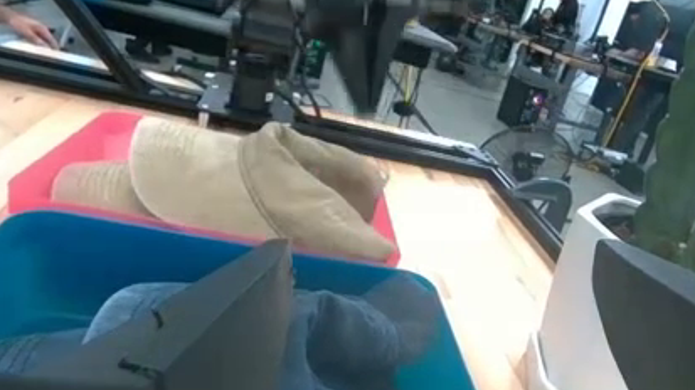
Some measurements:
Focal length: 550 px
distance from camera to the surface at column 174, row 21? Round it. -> ~103 cm
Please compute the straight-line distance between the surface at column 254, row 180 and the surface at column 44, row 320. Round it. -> ~15 cm
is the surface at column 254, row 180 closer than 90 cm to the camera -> yes
